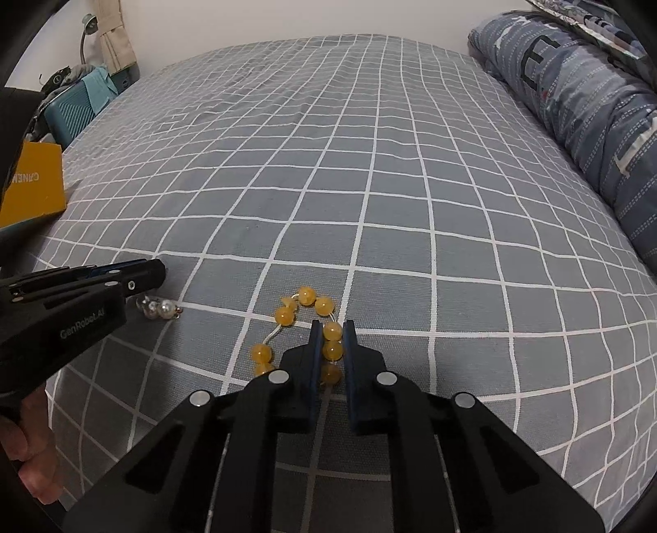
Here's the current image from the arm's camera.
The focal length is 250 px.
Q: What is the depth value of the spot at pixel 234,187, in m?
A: About 0.200 m from the camera.
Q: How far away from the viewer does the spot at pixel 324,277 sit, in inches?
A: I'd estimate 5.7 in.
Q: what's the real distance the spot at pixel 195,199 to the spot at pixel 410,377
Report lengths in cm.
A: Approximately 21.2 cm.
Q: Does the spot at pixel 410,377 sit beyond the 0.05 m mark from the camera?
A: Yes
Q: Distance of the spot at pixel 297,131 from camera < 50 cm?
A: Yes
